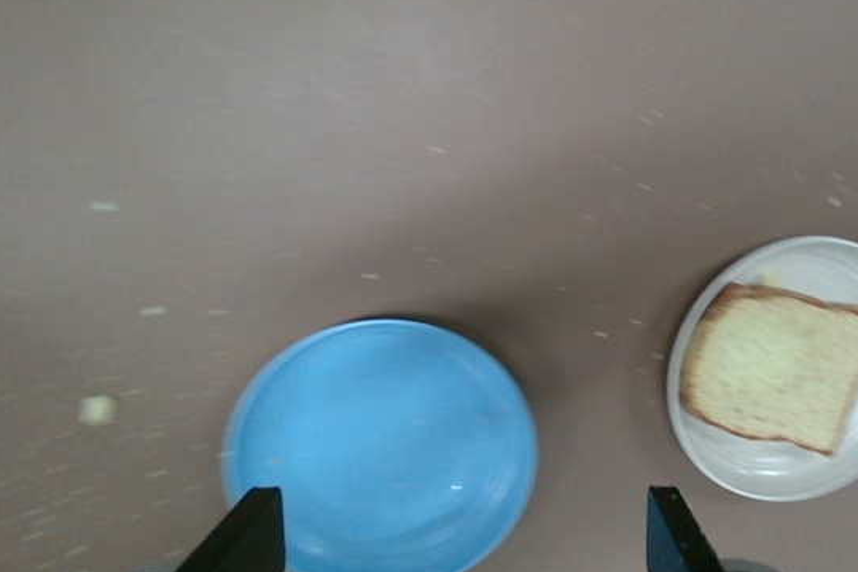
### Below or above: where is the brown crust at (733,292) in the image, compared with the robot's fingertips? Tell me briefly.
In the image, the brown crust at (733,292) is above the robot's fingertips.

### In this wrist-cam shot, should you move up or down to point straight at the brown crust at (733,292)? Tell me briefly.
Looks like up.

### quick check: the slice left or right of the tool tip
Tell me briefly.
Right, judging by the image.

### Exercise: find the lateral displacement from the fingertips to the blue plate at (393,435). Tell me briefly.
Best guess: 6.7 centimeters left.

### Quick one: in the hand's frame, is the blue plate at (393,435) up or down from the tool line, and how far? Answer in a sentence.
It's 7.6 centimeters down.

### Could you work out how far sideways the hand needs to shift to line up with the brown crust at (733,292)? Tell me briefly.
Estimate: 16.6 centimeters right.

